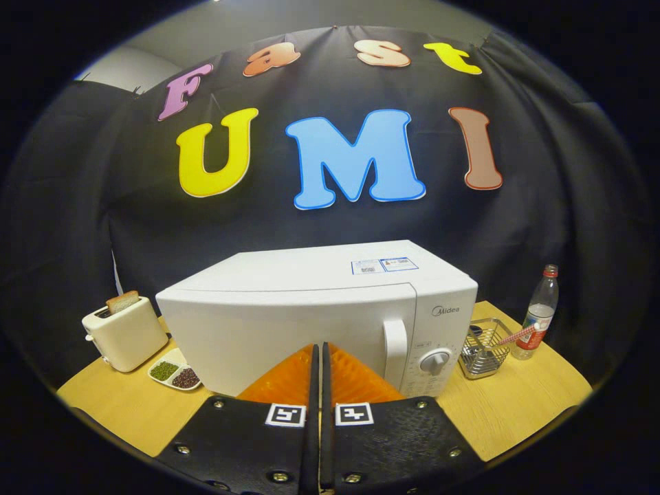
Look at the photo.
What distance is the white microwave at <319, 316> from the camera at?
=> around 0.203m
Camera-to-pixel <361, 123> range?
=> around 0.525m
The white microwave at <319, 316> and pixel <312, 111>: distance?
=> around 0.621m
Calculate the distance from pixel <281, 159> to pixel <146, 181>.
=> around 0.550m
